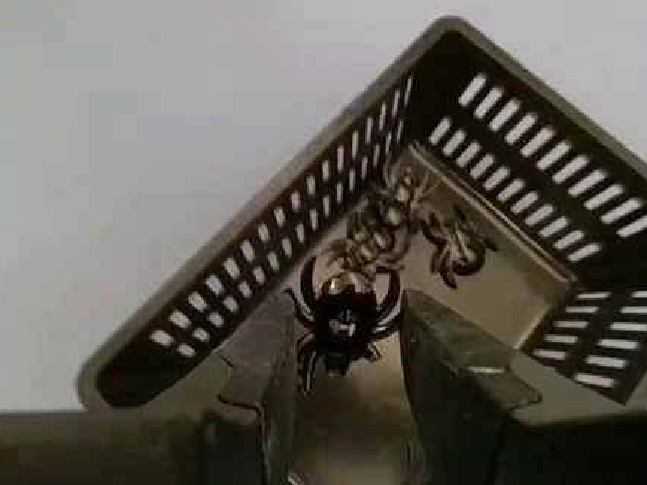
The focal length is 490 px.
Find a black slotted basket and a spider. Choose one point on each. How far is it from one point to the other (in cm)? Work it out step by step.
Black slotted basket: at (643, 252), depth ≈ 15.6 cm
Spider: at (461, 242), depth ≈ 18.7 cm
Gap in the image plane ≈ 5.0 cm
Depth gap = 18.7 − 15.6 = 3.1 cm
Distance = √(gap in the image plane² + depth gap²) = √(5.0² + 3.1²) = 5.9 cm
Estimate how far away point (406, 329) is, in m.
0.10
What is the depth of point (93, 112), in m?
0.20
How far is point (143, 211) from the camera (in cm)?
18.7
